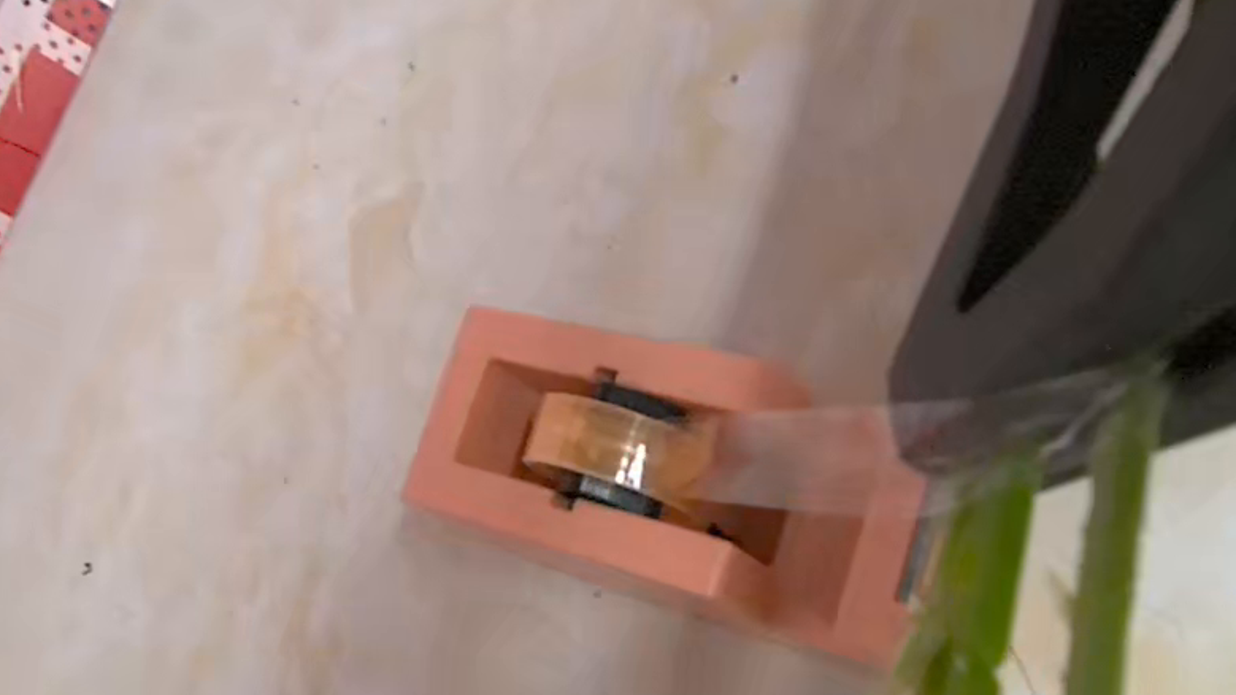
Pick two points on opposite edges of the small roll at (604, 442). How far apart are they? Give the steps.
True size ~ 3.5 cm
Opposite edges: (533, 421), (705, 472)
Apparent size = sqrt((705 - 533)**2 + (472 - 421)**2) = 179 px
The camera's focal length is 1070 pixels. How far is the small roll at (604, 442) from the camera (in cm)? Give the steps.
Depth = focal length * true size / apparent size = 1070 * 3.5 / 179 = 20.9 cm
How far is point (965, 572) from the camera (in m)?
0.099
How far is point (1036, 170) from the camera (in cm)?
10.1
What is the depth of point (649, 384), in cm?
20.8
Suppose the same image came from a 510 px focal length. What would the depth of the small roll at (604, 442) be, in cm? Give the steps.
Depth = focal length * true size / apparent size = 510 * 3.5 / 179 = 10.0 cm
